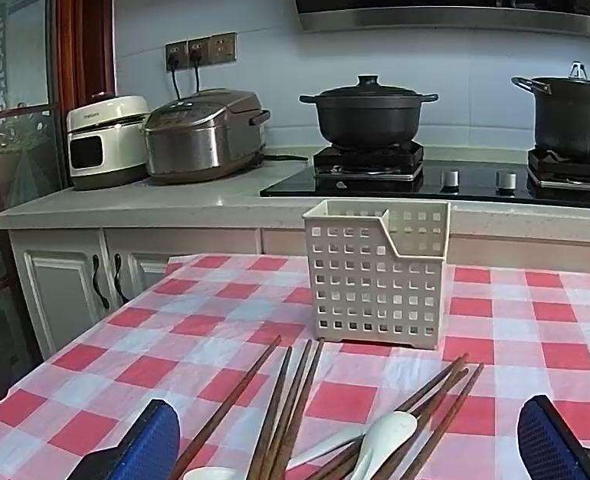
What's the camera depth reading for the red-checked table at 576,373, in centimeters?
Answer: 40.1 cm
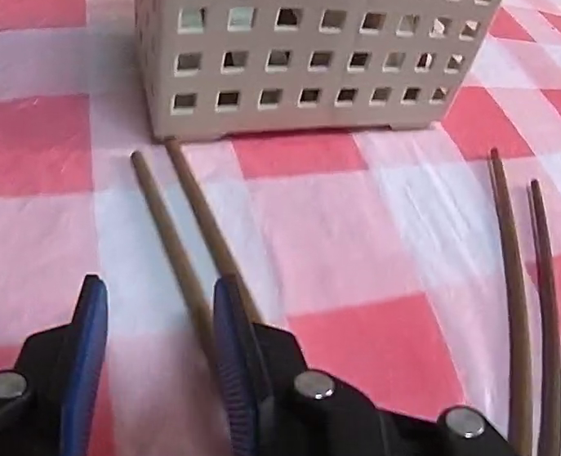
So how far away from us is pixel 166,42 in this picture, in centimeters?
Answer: 15.3 cm
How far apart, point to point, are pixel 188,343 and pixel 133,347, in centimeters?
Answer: 1.6 cm
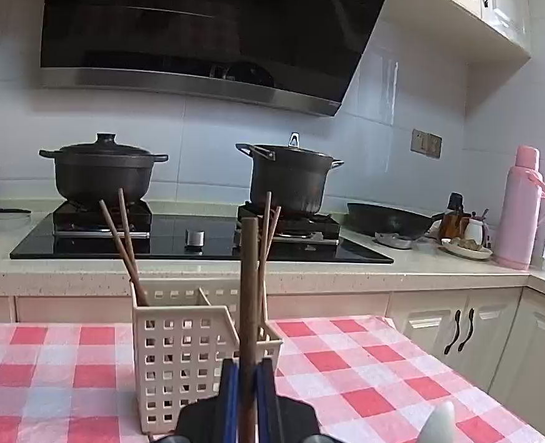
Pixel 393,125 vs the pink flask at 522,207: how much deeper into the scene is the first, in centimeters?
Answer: 39.9 cm
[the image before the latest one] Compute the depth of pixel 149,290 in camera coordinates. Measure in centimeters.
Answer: 15.4 cm
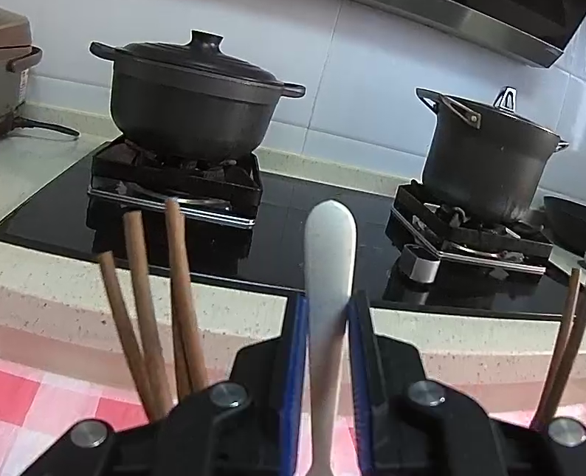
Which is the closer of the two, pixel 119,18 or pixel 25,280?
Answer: Pixel 25,280
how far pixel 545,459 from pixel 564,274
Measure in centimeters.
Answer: 71.6 cm
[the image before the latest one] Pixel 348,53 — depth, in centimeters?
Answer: 106.9 cm
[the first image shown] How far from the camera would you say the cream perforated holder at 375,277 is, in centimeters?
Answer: 48.0 cm
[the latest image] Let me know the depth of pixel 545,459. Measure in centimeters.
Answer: 6.2 cm
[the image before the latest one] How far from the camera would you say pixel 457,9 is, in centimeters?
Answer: 104.7 cm
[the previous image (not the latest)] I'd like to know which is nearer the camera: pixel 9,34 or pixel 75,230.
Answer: Pixel 75,230
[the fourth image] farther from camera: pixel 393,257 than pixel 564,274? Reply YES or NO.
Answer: NO
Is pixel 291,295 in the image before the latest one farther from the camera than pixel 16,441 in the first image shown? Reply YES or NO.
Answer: YES
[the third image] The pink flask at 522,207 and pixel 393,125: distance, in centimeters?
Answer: 59.1 cm
